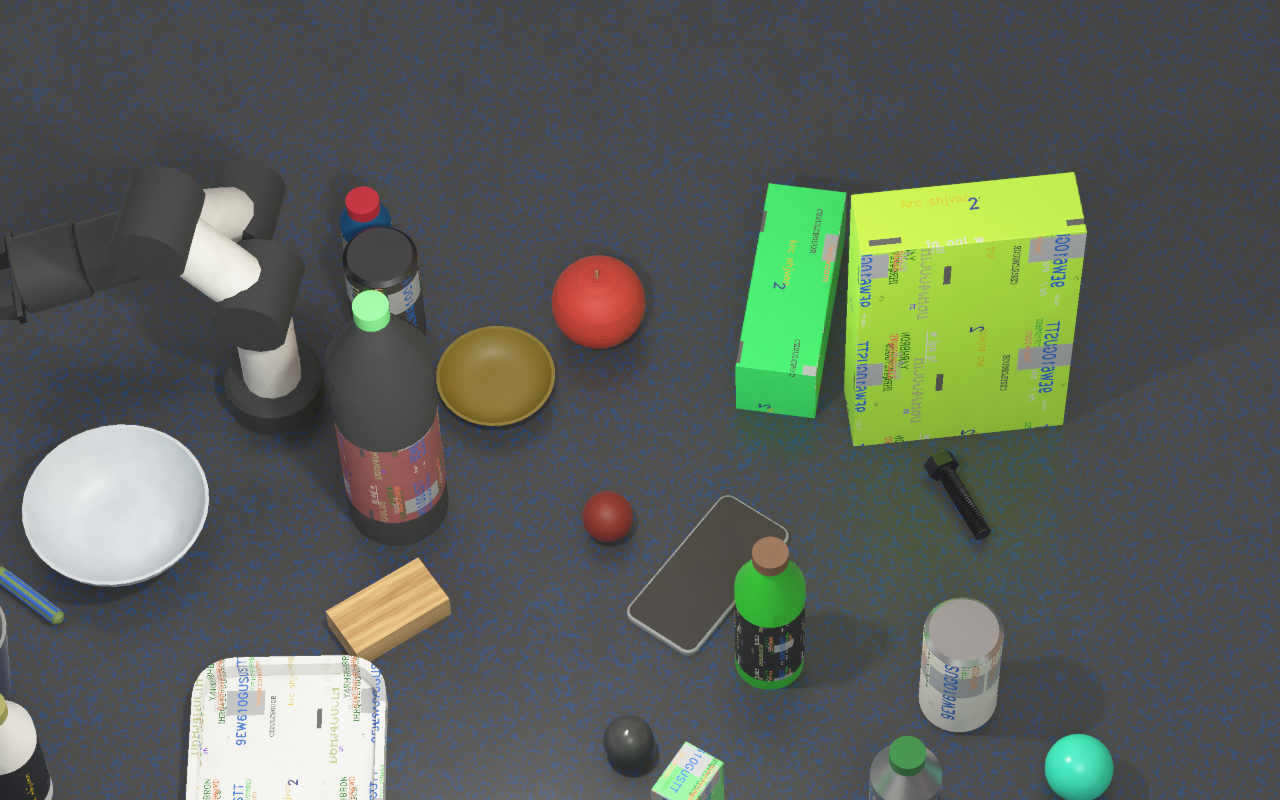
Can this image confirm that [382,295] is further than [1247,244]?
No

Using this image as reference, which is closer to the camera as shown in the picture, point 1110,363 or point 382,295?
point 382,295

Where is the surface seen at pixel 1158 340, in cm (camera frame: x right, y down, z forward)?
(46.5, -5.3, 358.0)

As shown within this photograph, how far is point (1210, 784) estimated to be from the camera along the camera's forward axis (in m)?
3.34

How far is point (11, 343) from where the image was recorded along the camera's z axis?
360.7cm

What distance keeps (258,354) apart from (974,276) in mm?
631

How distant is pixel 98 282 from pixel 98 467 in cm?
16.3

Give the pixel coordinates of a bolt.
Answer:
(957, 491)

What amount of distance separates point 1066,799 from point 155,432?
85.4 cm

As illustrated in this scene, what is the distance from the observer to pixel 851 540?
3476 mm

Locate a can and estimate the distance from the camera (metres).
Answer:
[960,664], 3.271 metres

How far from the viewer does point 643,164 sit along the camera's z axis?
12.133 feet

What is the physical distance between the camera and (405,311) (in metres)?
3.53

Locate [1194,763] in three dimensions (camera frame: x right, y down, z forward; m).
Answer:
(0.465, 0.305, 3.351)

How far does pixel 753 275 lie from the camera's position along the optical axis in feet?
11.62

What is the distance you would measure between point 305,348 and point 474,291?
0.565ft

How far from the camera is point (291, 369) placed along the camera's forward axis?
350.6 cm

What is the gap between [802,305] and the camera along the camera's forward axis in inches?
138.77
